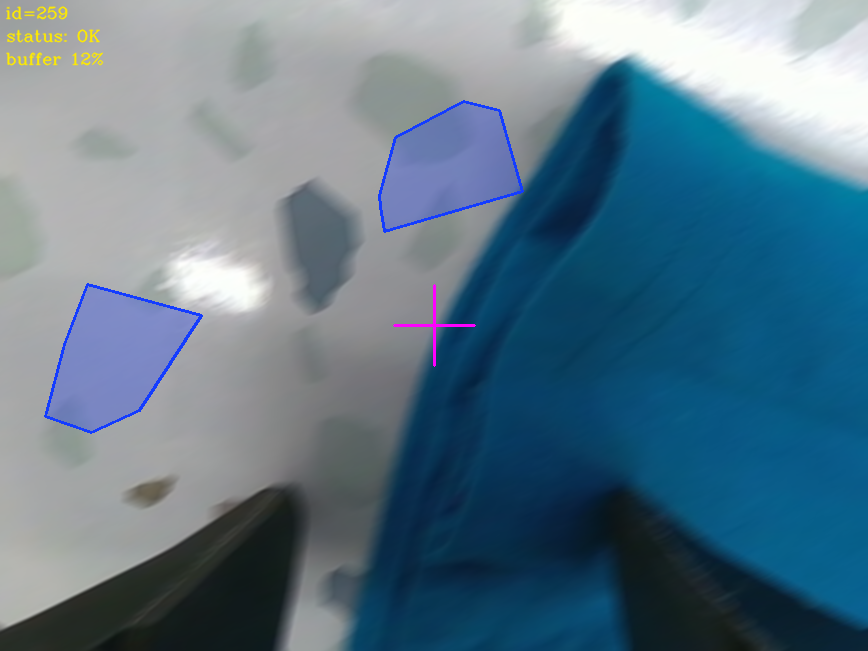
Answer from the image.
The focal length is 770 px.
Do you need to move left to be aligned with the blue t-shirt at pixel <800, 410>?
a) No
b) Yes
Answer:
a)
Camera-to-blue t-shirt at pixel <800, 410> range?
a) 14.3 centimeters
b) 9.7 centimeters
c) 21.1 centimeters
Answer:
a)
